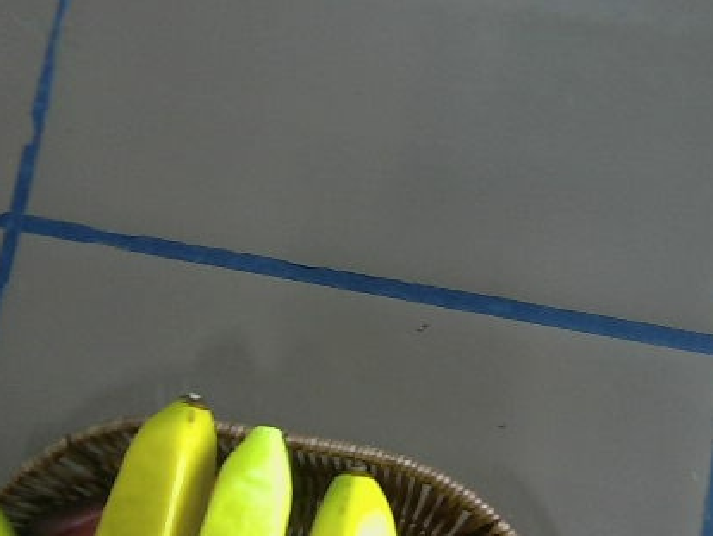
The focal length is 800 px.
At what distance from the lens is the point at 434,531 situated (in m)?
0.39

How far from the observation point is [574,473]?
39.4 centimetres

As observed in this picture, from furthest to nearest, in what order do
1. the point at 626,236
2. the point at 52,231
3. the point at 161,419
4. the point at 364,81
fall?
the point at 52,231 → the point at 364,81 → the point at 626,236 → the point at 161,419

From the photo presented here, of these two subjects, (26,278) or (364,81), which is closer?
(364,81)

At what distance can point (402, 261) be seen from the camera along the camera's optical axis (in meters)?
0.42

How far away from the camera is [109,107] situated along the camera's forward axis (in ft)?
1.55

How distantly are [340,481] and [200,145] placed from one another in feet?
0.68

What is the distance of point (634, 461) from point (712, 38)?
0.22m

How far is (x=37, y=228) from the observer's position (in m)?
0.47

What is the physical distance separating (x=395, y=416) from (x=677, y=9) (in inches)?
10.31

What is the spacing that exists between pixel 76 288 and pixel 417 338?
19.5 centimetres

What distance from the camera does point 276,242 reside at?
441 millimetres

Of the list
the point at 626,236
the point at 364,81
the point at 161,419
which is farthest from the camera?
the point at 364,81

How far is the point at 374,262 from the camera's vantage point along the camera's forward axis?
0.43 meters

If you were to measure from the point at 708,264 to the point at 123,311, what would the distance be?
315 mm

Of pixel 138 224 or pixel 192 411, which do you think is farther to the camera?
pixel 138 224

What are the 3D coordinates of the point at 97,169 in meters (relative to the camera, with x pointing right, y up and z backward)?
(-0.146, 0.056, -0.470)

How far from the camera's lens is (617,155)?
0.41m

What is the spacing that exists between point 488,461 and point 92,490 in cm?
20.4

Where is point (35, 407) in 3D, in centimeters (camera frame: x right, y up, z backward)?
(-17.7, -7.7, -46.0)

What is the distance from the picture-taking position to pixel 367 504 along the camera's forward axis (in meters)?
0.35

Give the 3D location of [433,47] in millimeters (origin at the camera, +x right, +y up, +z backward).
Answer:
(42, 121, -436)
